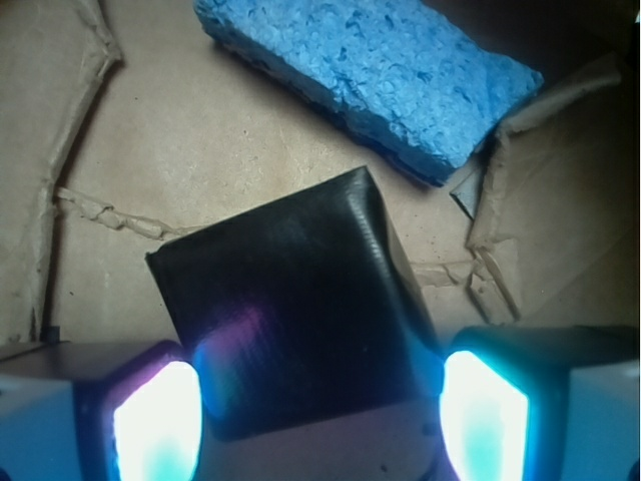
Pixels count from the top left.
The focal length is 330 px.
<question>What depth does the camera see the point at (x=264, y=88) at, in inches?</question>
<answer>It's 3.2 inches away.</answer>
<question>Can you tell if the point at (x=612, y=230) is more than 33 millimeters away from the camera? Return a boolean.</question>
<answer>true</answer>
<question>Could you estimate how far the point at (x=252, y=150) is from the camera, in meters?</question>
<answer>Its depth is about 0.082 meters.</answer>
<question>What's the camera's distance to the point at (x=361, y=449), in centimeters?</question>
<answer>The depth is 7.9 centimeters.</answer>
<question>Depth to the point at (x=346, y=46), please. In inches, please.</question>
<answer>About 2.5 inches.</answer>
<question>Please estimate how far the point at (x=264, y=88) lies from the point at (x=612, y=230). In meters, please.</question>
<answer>Approximately 0.100 meters.</answer>
